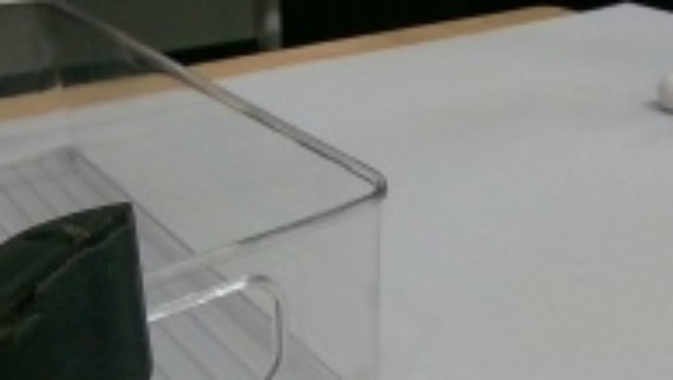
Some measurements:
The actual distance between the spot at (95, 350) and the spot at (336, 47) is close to 57 centimetres.
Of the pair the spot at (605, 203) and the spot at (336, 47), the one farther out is the spot at (336, 47).
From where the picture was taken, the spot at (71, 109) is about 38 centimetres away.
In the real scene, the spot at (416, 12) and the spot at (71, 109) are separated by 182 centimetres, point to point.
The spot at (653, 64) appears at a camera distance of 54 centimetres.
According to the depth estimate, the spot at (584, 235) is 32 centimetres from the camera.
